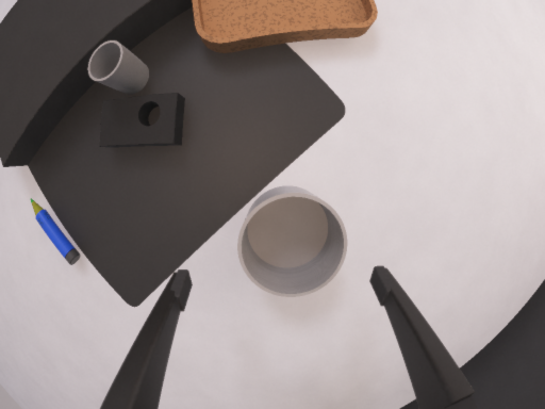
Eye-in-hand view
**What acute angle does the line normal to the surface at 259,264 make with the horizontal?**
Approximately 1 degree.

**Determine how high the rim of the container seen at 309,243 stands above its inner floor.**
Approximately 0.042 metres.

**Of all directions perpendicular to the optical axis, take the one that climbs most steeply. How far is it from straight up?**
Approximately 81 degrees.

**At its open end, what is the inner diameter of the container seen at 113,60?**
Approximately 0.029 metres.

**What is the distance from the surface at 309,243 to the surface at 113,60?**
Approximately 0.218 metres.

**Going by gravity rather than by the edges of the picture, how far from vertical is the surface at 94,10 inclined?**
Approximately 90 degrees.

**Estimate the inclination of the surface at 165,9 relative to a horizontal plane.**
Approximately 90 degrees.

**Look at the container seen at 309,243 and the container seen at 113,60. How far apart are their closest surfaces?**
Approximately 0.135 metres.

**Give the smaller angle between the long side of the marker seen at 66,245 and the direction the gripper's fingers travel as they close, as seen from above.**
Approximately 44 degrees.

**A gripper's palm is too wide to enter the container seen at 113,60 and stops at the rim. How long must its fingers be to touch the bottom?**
Approximately 0.044 metres.

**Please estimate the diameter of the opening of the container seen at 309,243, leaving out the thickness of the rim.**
Approximately 0.062 metres.

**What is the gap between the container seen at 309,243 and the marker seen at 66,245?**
Approximately 0.172 metres.

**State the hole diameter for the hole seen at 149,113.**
Approximately 0.019 metres.

